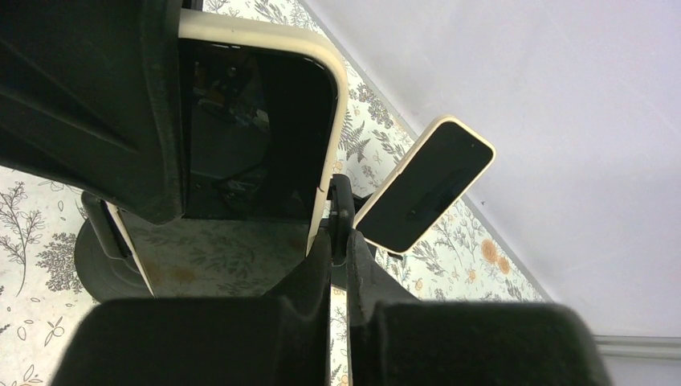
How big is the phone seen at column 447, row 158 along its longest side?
~0.149 m.
